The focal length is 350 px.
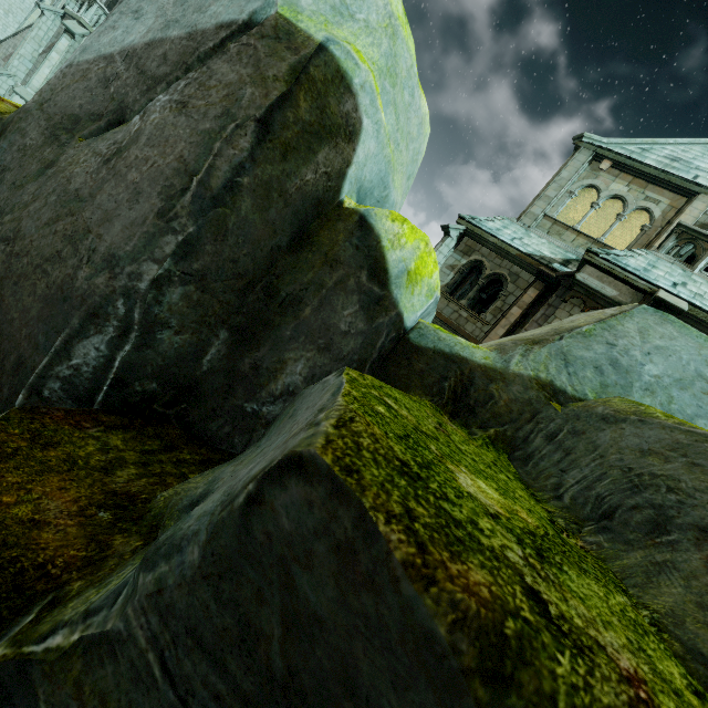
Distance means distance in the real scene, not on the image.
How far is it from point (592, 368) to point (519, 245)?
1259 centimetres

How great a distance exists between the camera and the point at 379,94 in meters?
2.42

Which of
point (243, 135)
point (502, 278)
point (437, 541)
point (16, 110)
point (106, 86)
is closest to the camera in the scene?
point (437, 541)

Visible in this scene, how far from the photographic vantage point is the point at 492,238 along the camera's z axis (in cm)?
1345

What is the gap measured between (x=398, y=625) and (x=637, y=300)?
12.0 meters

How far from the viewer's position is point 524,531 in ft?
2.90

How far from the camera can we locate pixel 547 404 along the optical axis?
215 cm

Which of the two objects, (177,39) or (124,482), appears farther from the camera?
(177,39)

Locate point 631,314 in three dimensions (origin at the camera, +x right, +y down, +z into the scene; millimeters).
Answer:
(1896, -269, 2422)

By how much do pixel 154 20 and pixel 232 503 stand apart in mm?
3124

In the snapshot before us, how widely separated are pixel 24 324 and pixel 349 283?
172 cm

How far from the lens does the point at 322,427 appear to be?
807 millimetres

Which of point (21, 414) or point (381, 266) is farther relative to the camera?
point (381, 266)

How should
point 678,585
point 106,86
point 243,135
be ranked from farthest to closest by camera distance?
1. point 106,86
2. point 243,135
3. point 678,585

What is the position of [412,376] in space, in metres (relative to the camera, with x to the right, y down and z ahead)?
(0.38, 0.15, 2.31)

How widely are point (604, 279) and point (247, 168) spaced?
36.7 feet

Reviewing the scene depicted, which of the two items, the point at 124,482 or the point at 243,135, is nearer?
the point at 124,482

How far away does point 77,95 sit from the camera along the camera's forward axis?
2.35 m

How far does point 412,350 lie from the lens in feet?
8.02

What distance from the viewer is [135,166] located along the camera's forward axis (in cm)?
184

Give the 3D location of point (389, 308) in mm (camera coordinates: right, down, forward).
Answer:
(227, -290, 2236)

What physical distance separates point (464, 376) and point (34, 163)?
3.00 metres

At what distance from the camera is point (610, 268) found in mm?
9836
